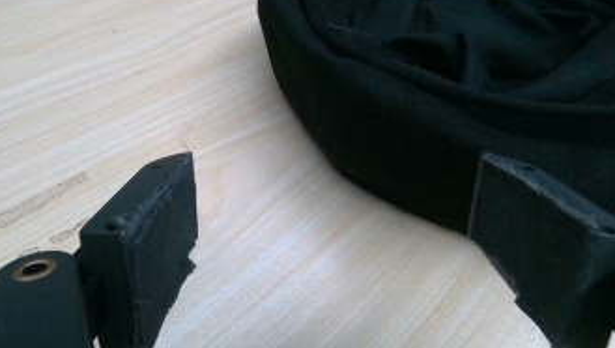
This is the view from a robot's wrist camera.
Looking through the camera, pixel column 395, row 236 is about 17.9 centimeters away.
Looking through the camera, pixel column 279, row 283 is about 16.2 centimeters away.
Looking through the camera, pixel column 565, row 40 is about 22.9 centimeters away.
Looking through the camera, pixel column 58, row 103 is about 22.0 centimeters away.
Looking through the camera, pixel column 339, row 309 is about 15.7 centimeters away.
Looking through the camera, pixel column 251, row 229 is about 17.8 centimeters away.
